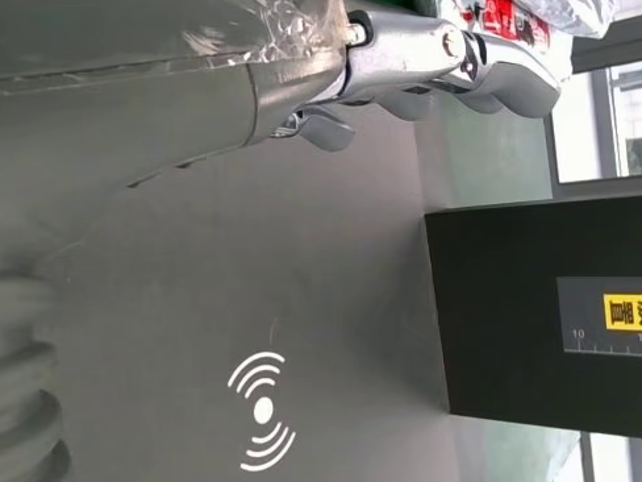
I need to know: is point [94, 236] nearer the camera than point [607, 418] is? Write 1 for yes and 0 for no.
Answer: 1
How far is point [444, 353] beyond point [637, 406] as seen from the camera?
Answer: The gap is 9.5 centimeters.
Can you tell how far point [628, 427] is from the camera?
Answer: I'd estimate 32.9 centimeters.
Please report the distance between the lens and point [601, 296].
Answer: About 33.0 centimeters.
distance from point [94, 236] to point [601, 296]?
Answer: Just about 27.9 centimeters.
Estimate the true distance between point [444, 353] and point [628, 427].
Answer: Around 13.6 centimeters, point to point.
Tell me the distance between the camera and point [515, 224].
Answer: Looks like 36.4 centimeters.
Estimate how far point [607, 418] lies from point [637, 406] in the physical scene.
Answer: Approximately 2.1 centimeters.
